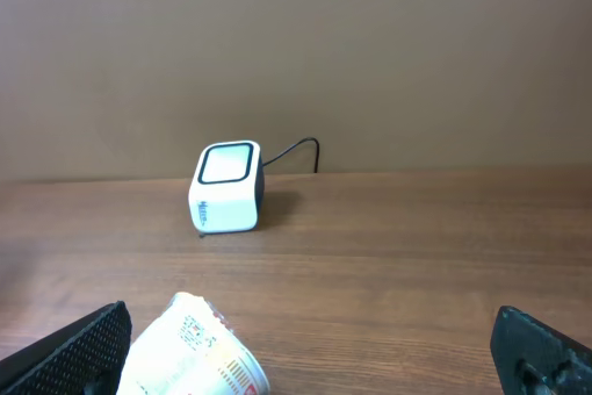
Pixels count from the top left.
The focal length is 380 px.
(1) How far forward is the white noodle cup at [193, 349], measured from the fingertips along where the gripper points in centimetres?
Solution: 9.5 cm.
(2) Robot, how far forward along the tool axis is the white barcode scanner at [229, 186] from your fingertips in centimetres?
Solution: 37.0 cm.
(3) how about the white noodle cup at [193, 349], up or down from the tool axis in the gripper cam?
Solution: Down.
(4) how much left or right till im lined up with the white barcode scanner at [229, 186]
Use centimetres.
Solution: Left: 10.9 cm.
